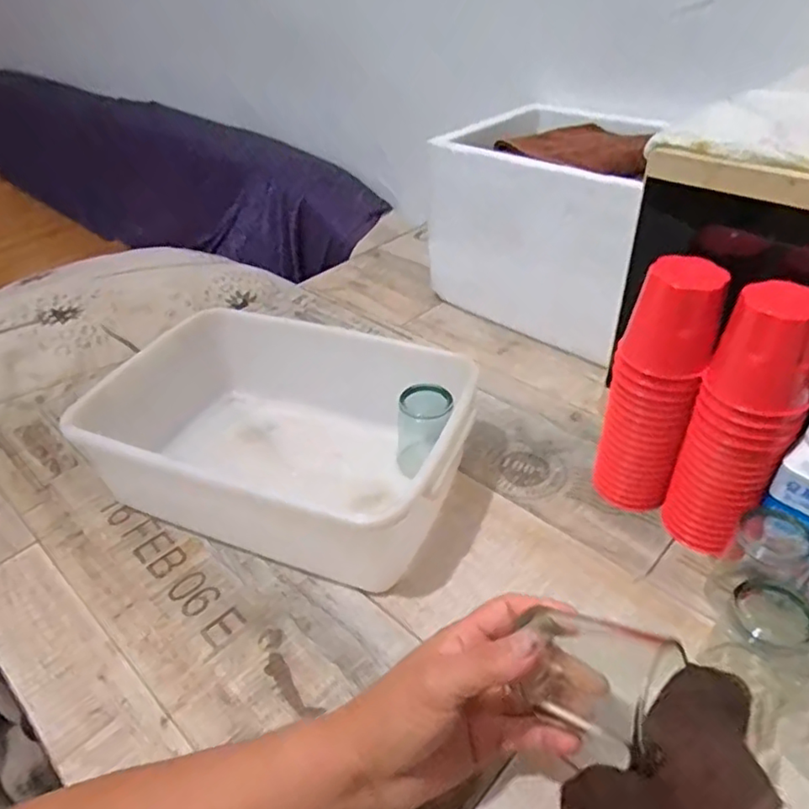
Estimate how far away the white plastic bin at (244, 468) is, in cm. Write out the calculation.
Edge pixels: (66, 410), (431, 531)
Physical span ≈ 33.2 cm
Apparent span = √((431 − 66)² + (531 − 410)²) = 385 px
Focal length ≈ 610 px
Distance from the camera = focal length × physical span ÷ apparent span = 610 × 33.2 ÷ 385 = 52.6 cm
